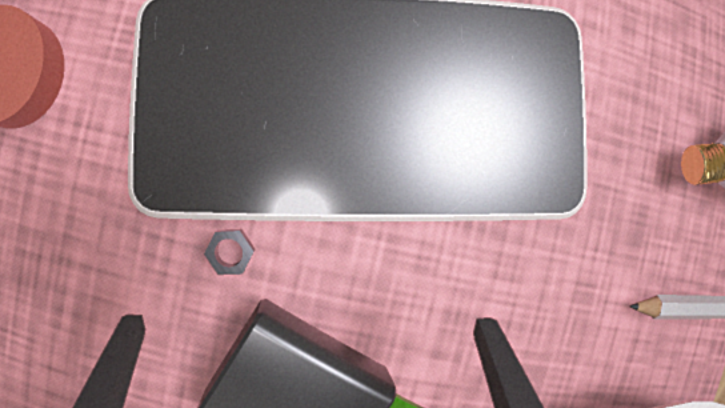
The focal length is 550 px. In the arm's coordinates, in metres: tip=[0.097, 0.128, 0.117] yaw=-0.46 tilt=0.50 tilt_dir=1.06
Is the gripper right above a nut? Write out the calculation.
Nut: pixel (217, 260)
Going straight down, the gripper lands at: (305, 287)
Gap right in the picture ≈ -0.027 m
Gap up in the picture ≈ 0.009 m
Picture right, in the arm's axes = (cos(yaw), sin(yaw)) = (cos(-0.46), sin(-0.46)) = (0.896, -0.444)
Picture up, in the arm's axes = (-sin(yaw), cos(yaw)) = (0.444, 0.896)
Move = gap right × picture right + gap up × picture up = -0.027 × (0.896, -0.444) + 0.009 × (0.444, 0.896) = (-0.020, 0.020) m
Target = tip + move = (0.097, 0.128) + (-0.020, 0.020) = (0.077, 0.148) m
Distance to move = √((-0.020)² + 0.020²) = 0.028 m
Lined up (within 0.02 m)? 0.028 ≥ 0.02, so no
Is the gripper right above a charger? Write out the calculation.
Charger: pixel (304, 398)
Going straight down, the gripper lands at: (305, 287)
Gap right in the picture ≈ -0.001 m
Gap up in the picture ≈ -0.026 m
Picture right, in the arm's axes = (cos(yaw), sin(yaw)) = (cos(-0.46), sin(-0.46)) = (0.896, -0.444)
Picture up, in the arm's axes = (-sin(yaw), cos(yaw)) = (0.444, 0.896)
Move = gap right × picture right + gap up × picture up = -0.001 × (0.896, -0.444) + (-0.026) × (0.444, 0.896) = (-0.012, -0.023) m
Target = tip + move = (0.097, 0.128) + (-0.012, -0.023) = (0.085, 0.105) m
Distance to move = √((-0.012)² + (-0.023)²) = 0.026 m
Lined up (within 0.02 m)? 0.026 ≥ 0.02, so no
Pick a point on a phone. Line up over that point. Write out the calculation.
Phone: pixel (355, 108)
Going straight down, the gripper lands at: (305, 287)
Gap right in the picture ≈ 0.014 m
Gap up in the picture ≈ 0.054 m
Picture right, in the arm's axes = (cos(yaw), sin(yaw)) = (cos(-0.46), sin(-0.46)) = (0.896, -0.444)
Picture up, in the arm's axes = (-sin(yaw), cos(yaw)) = (0.444, 0.896)
Move = gap right × picture right + gap up × picture up = 0.014 × (0.896, -0.444) + 0.054 × (0.444, 0.896) = (0.037, 0.042) m
Target = tip + move = (0.097, 0.128) + (0.037, 0.042) = (0.134, 0.170) m
Distance to move = √(0.037² + 0.042²) = 0.056 m
Lined up already (within 0.02 m)? 0.056 ≥ 0.02, so no
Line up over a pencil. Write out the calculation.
Pencil: pixel (716, 307)
Going straight down, the gripper lands at: (305, 287)
Gap right in the picture ≈ 0.151 m
Gap up in the picture ≈ -0.014 m
Picture right, in the arm's axes = (cos(yaw), sin(yaw)) = (cos(-0.46), sin(-0.46)) = (0.896, -0.444)
Picture up, in the arm's axes = (-sin(yaw), cos(yaw)) = (0.444, 0.896)
Move = gap right × picture right + gap up × picture up = 0.151 × (0.896, -0.444) + (-0.014) × (0.444, 0.896) = (0.129, -0.080) m
Target = tip + move = (0.097, 0.128) + (0.129, -0.080) = (0.226, 0.048) m
Distance to move = √(0.129² + (-0.080)²) = 0.152 m
Lined up already (within 0.02 m)? 0.152 ≥ 0.02, so no
